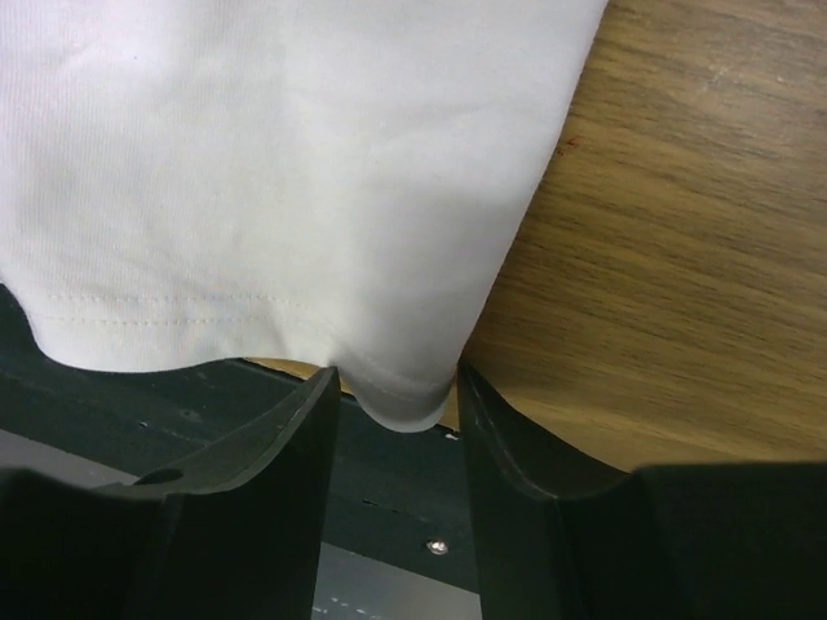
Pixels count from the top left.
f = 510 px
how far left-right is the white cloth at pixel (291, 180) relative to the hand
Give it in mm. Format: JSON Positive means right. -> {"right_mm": -23}
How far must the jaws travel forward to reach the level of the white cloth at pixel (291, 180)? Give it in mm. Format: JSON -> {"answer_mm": 17}
